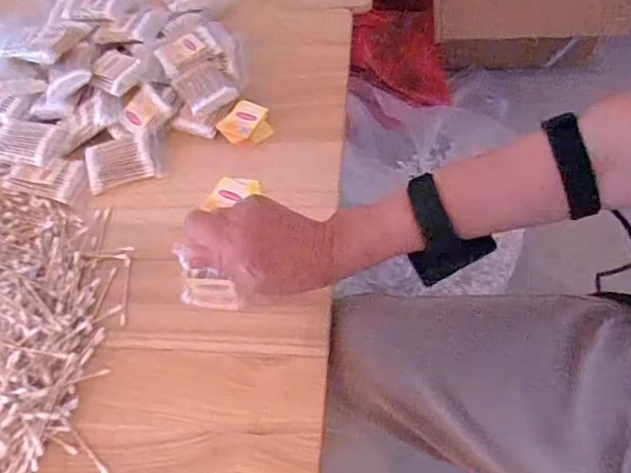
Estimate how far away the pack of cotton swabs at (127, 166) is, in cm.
59.6
